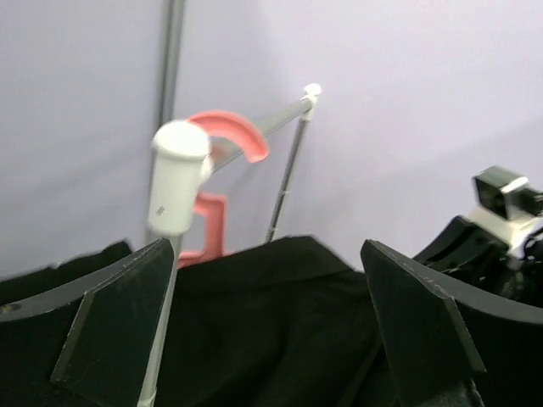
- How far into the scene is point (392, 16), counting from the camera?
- Roughly 62.2 centimeters.
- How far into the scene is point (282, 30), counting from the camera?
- Roughly 64.9 centimeters.
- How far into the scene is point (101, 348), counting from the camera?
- Roughly 8.8 centimeters.
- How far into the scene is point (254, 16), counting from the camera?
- Roughly 64.1 centimeters.
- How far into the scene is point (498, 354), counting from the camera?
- Roughly 6.2 centimeters.
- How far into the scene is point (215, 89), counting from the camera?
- Roughly 70.7 centimeters.
